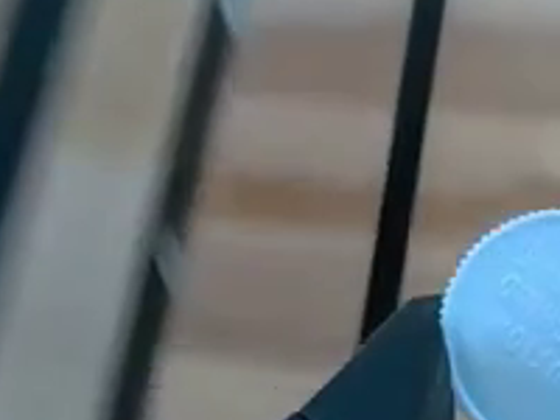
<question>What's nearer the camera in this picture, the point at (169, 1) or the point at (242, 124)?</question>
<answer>point at (169, 1)</answer>
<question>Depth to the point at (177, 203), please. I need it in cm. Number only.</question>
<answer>14.7</answer>
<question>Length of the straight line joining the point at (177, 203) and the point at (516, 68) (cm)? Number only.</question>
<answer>17.6</answer>
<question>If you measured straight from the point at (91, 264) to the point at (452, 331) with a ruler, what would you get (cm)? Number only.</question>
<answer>6.7</answer>
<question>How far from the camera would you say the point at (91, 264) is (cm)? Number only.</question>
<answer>14.3</answer>
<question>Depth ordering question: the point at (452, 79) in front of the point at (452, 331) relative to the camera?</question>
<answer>No.</answer>
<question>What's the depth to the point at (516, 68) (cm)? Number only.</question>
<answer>28.9</answer>
